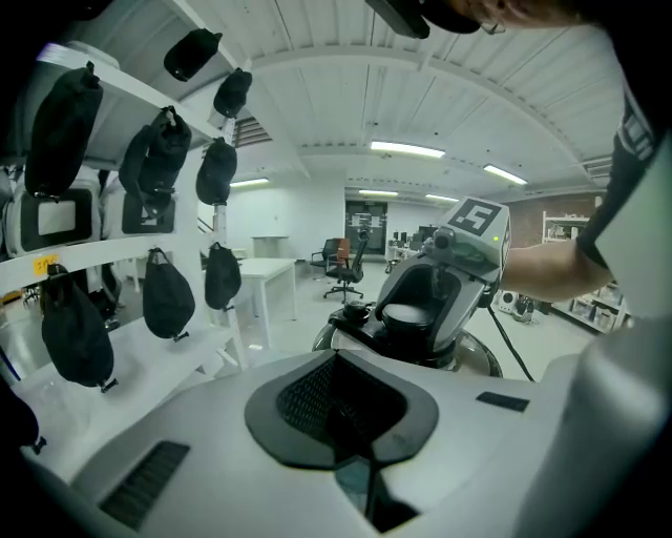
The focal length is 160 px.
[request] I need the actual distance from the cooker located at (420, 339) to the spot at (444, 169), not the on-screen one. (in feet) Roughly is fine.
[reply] Around 15 ft
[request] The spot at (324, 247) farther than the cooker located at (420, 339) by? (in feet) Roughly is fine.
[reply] Around 12 ft
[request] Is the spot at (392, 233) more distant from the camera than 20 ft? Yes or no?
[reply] No
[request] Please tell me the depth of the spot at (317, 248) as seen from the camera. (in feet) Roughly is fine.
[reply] Around 14 ft
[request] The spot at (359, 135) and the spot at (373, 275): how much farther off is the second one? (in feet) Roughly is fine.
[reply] Around 6 ft
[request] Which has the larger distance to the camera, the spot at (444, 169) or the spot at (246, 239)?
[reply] The spot at (246, 239)
